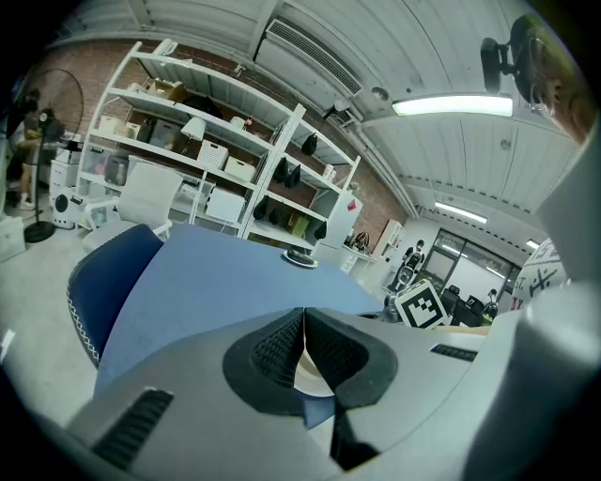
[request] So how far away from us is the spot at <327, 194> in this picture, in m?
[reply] Approx. 2.036 meters
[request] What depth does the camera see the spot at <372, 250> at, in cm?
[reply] Approx. 383.5 centimeters
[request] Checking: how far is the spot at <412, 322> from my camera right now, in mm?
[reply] Approx. 151 millimeters
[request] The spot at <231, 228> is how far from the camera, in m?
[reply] Approx. 1.401 meters
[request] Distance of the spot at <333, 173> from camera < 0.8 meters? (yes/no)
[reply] No
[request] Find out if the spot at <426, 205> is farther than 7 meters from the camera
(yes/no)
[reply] No
